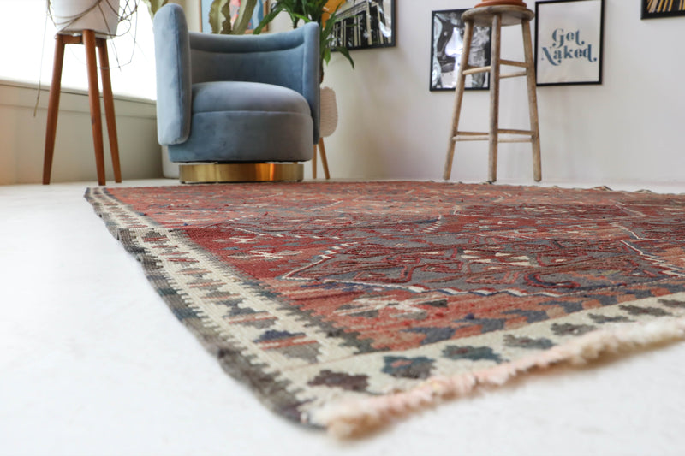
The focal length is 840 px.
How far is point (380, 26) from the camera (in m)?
4.213
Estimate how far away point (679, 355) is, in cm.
155.0
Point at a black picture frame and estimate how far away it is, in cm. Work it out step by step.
Location: (453, 56)
Edge pixels: (448, 9), (465, 89)
Size in the image = √((465 - 448)² + (89 - 9)²) = 82 px
True size ≈ 39.7 cm
Distance = focal length × true size / size in the image = 840 × 39.7 / 82 = 406.7 cm
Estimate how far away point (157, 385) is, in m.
1.519
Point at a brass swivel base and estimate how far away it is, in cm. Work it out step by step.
Location: (240, 172)
Edge pixels: (179, 173), (304, 172)
Size in the image = √((304 - 179)² + (173 - 172)²) = 125 px
True size ≈ 52.5 cm
Distance = focal length × true size / size in the image = 840 × 52.5 / 125 = 352.8 cm
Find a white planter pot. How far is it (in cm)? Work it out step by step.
Location: (328, 112)
Edge pixels: (327, 136), (328, 87)
Size in the image = √((328 - 327)² + (136 - 87)²) = 49 px
True size ≈ 23.4 cm
Distance = focal length × true size / size in the image = 840 × 23.4 / 49 = 401.1 cm
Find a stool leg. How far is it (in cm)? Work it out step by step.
Location: (495, 98)
Edge pixels: (491, 180), (497, 14)
Size in the image = √((497 - 491)² + (180 - 14)²) = 166 px
True size ≈ 70.8 cm
Distance = focal length × true size / size in the image = 840 × 70.8 / 166 = 358.3 cm
